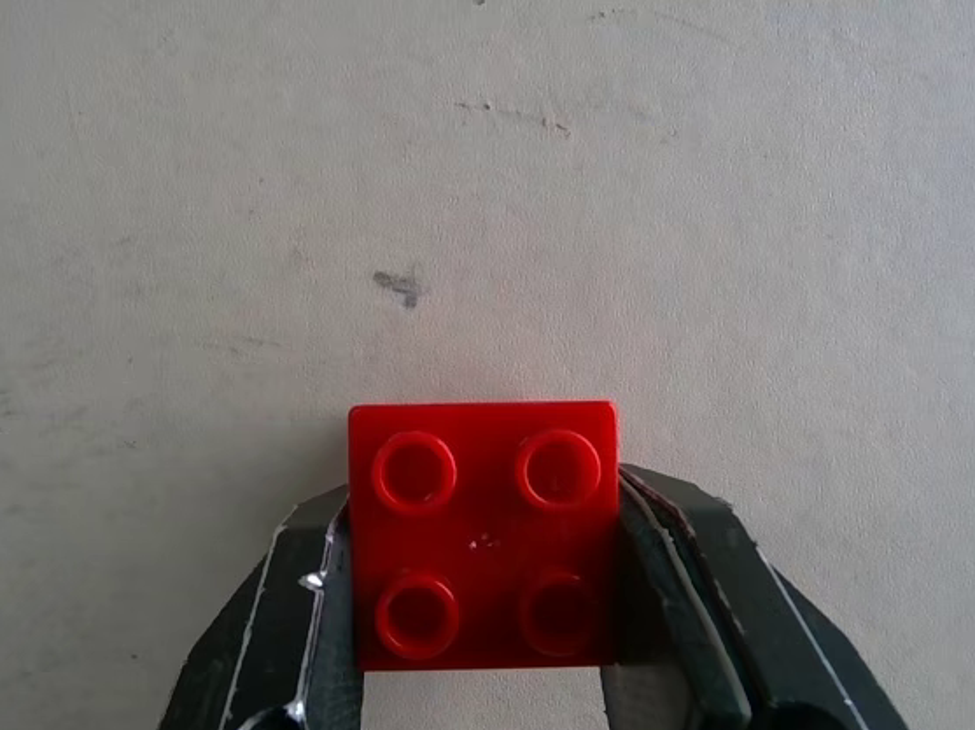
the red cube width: 3.1 cm
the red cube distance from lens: 8.1 cm
